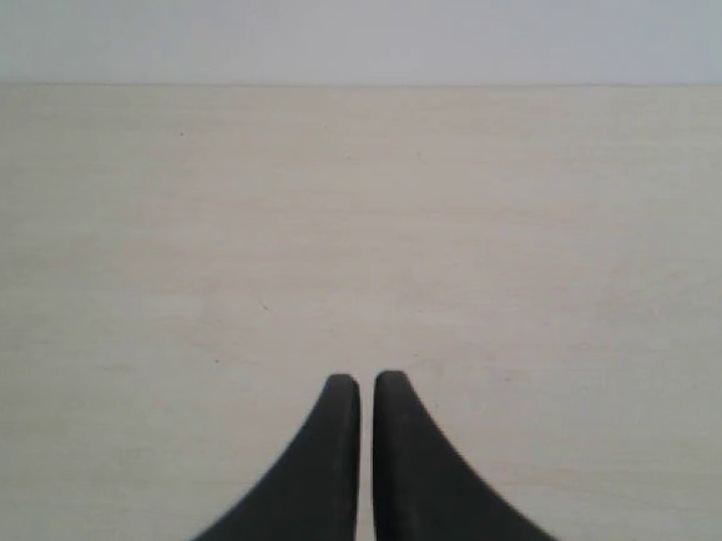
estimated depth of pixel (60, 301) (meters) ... 0.400
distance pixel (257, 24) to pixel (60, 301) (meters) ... 0.361
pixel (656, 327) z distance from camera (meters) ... 0.358
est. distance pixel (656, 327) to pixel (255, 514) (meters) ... 0.340
